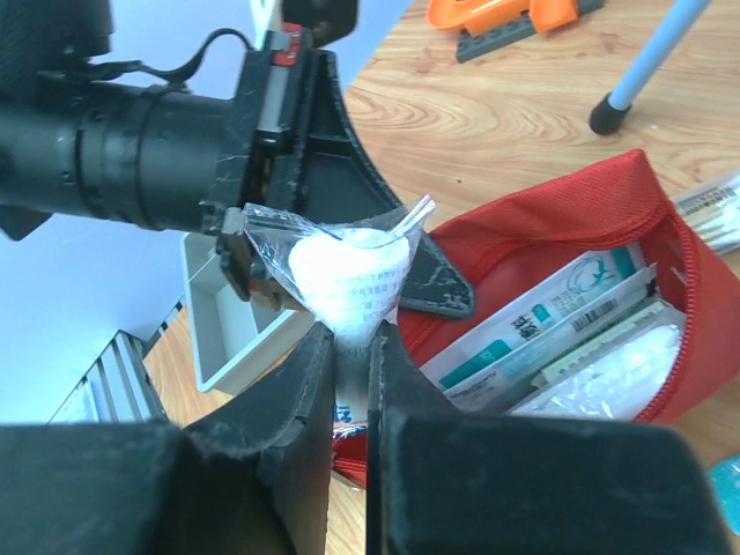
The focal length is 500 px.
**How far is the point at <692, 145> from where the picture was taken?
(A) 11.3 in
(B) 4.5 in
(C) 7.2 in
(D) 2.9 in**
(A) 11.3 in

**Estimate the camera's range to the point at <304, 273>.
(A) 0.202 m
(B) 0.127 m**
(B) 0.127 m

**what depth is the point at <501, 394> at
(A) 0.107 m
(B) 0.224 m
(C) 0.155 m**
(B) 0.224 m

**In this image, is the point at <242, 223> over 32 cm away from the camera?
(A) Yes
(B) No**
(B) No

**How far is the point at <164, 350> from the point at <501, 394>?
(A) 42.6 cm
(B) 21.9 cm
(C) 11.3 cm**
(A) 42.6 cm

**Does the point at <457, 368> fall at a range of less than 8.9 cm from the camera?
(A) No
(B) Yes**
(A) No

